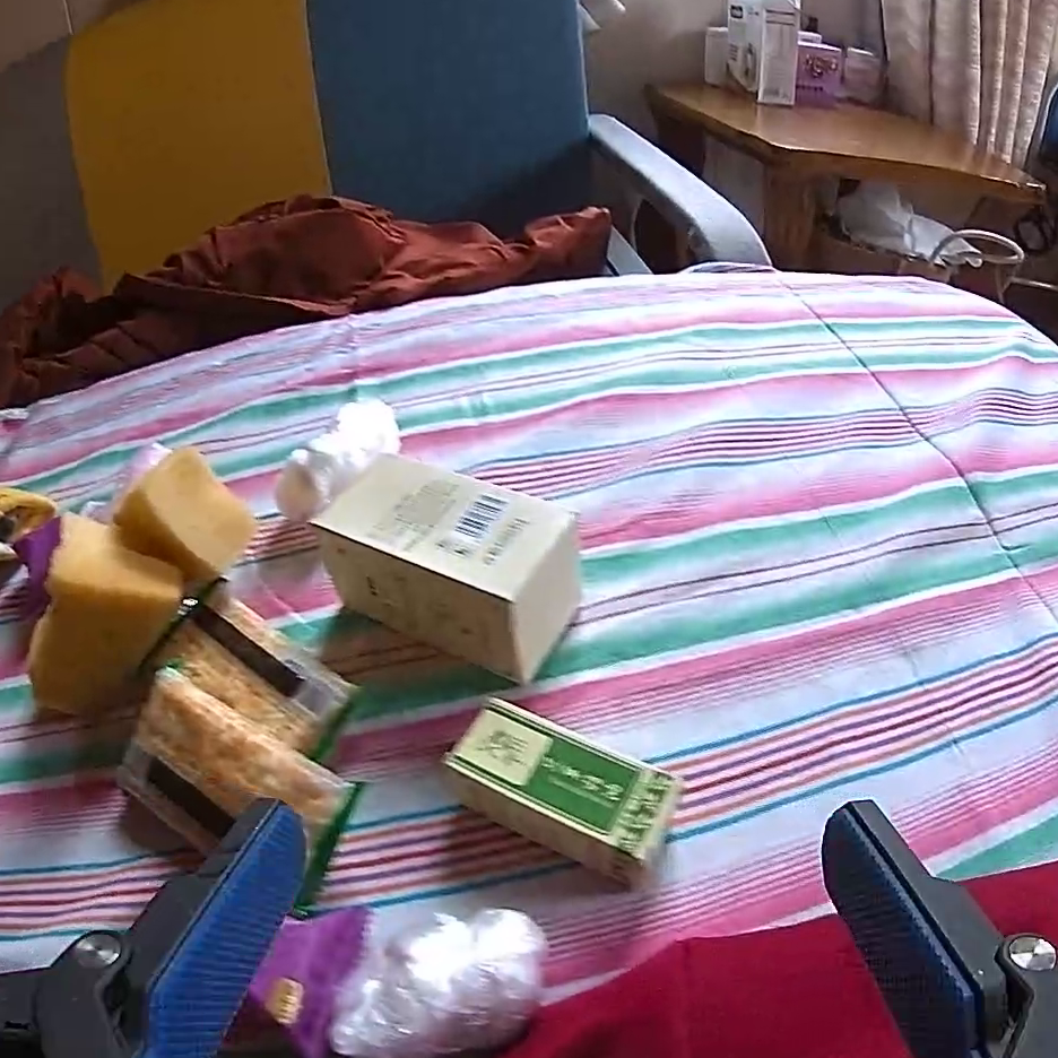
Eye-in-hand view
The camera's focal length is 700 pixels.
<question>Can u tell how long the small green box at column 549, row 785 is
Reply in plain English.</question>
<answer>2.8 in.</answer>
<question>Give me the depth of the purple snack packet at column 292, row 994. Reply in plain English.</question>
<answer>The depth is 6.7 in.</answer>
